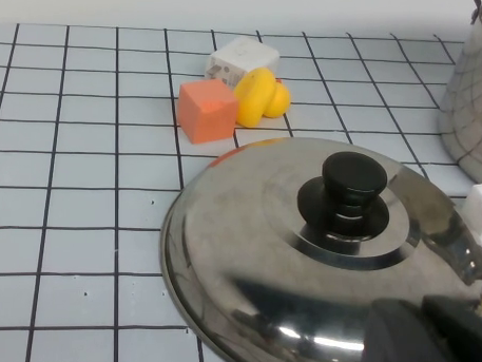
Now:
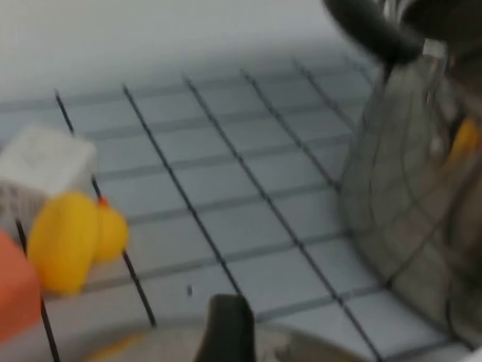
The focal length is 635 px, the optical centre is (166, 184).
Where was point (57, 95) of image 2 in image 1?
[258, 33]
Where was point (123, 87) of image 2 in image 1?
[303, 33]
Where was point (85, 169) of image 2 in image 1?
[271, 64]
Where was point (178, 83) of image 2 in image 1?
[342, 36]
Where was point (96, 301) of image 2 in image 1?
[265, 134]
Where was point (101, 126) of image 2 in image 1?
[283, 52]
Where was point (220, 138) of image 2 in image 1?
[364, 71]
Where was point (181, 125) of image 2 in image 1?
[338, 60]
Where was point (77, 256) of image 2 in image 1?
[259, 103]
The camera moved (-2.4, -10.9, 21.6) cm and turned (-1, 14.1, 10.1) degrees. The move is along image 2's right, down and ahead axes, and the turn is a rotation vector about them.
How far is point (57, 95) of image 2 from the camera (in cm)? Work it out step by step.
Same point in image 1: (258, 33)
Lens distortion: small
Corrected for the turn = (258, 33) rotated by (1, -14.1, -10.1) degrees = (73, 21)
Parallax in y = 21 - 95 = -74 px
Pixels from centre = 21 - 184 = -163 px
Depth = (focal length · move down - pixels from centre · move ahead) / parallax = (635 · (-10.9) - (-163) · 21.6) / (-74) = (-6921.5 - (-3520.8)) / (-74) = -3400.7 / (-74) = 46.0 cm
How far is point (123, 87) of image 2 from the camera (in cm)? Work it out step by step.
Same point in image 1: (303, 33)
Lens distortion: small
Corrected for the turn = (303, 33) rotated by (1, -14.1, -10.1) degrees = (117, 16)
Parallax in y = 16 - 87 = -71 px
Pixels from centre = 16 - 184 = -168 px
Depth = (focal length · move down - pixels from centre · move ahead) / parallax = (635 · (-10.9) - (-168) · 21.6) / (-71) = (-6921.5 - (-3628.8)) / (-71) = -3292.7 / (-71) = 46.4 cm
